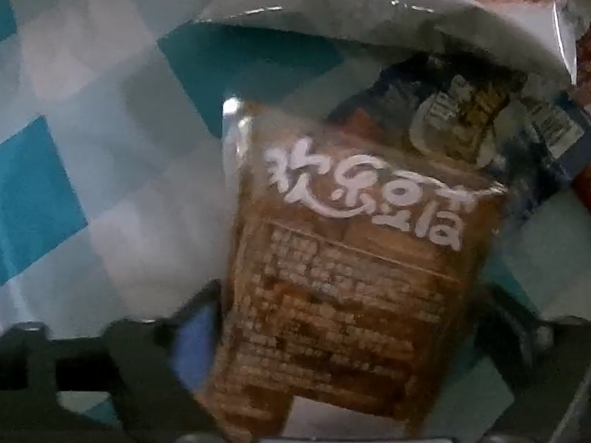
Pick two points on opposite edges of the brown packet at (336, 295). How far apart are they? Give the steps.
True size: about 5.9 cm
Edges: (228, 270), (463, 326)
Apparent size = sqrt((463 - 228)^2 + (326 - 270)^2) = 242 px
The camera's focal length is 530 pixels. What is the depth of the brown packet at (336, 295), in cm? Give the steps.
Depth = focal length * true size / apparent size = 530 * 5.9 / 242 = 12.9 cm
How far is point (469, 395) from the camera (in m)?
0.139
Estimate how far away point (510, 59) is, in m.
0.150
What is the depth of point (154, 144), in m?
0.173
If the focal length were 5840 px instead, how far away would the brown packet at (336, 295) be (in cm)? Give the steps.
Depth = focal length * true size / apparent size = 5840 * 5.9 / 242 = 142.4 cm
